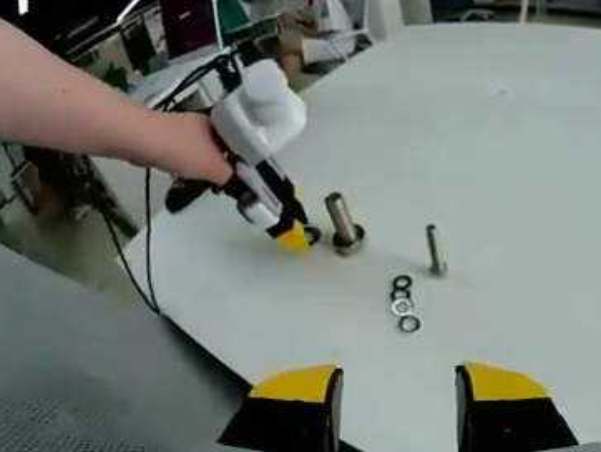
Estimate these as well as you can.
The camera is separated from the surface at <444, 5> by 3.335 meters.
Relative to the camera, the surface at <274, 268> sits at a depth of 0.405 meters.
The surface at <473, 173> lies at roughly 0.391 meters from the camera.
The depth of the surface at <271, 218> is 0.352 meters.
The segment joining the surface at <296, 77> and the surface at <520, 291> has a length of 2.631 meters.
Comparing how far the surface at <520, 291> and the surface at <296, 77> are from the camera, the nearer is the surface at <520, 291>.
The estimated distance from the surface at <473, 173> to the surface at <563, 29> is 0.804 meters.
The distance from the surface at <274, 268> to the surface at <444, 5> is 4.289 meters.
